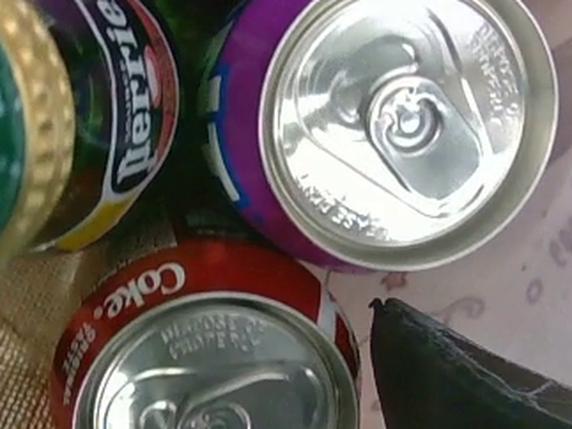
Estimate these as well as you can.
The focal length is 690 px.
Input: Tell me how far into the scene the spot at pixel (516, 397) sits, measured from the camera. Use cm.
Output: Somewhere near 9.7 cm.
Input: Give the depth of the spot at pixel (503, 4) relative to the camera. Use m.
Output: About 0.128 m from the camera.
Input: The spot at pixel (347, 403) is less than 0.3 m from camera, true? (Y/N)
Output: Y
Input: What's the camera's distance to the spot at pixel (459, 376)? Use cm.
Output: The camera is 10.7 cm from the spot at pixel (459, 376).
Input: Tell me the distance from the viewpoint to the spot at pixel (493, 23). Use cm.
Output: About 12.8 cm.
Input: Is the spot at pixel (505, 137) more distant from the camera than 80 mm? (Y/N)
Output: Y
